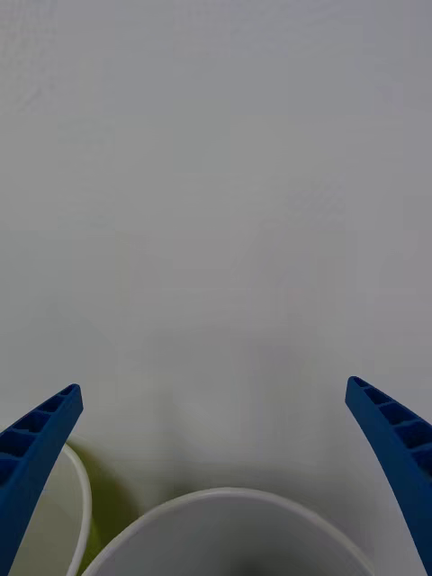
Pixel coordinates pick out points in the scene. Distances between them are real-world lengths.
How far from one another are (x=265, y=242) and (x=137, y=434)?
18.9 centimetres

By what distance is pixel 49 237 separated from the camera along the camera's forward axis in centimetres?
26.8

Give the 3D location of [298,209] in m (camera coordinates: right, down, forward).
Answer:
(0.058, -0.055, 0.238)

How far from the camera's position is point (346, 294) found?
0.790 feet

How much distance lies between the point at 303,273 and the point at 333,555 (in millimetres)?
191

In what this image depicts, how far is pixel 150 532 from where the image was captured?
0.840 feet

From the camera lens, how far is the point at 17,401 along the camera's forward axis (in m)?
0.305

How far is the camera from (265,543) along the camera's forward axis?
0.887 ft

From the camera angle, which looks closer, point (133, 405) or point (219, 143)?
point (219, 143)

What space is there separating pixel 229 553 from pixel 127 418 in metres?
0.137

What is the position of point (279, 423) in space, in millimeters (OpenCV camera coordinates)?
(51, 101, 268)

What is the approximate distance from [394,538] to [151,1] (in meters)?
0.436

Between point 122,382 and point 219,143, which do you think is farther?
point 122,382

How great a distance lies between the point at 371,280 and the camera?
0.237m

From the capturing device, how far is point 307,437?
0.877 feet

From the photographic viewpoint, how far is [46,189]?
0.855 feet

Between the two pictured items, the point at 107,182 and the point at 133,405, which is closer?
the point at 107,182

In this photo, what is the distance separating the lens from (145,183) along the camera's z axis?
0.249 metres

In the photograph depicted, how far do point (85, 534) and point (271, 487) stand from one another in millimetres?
143

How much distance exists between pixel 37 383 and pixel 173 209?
0.621 feet

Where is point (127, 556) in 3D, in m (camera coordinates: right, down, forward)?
(-0.060, 0.188, 0.247)
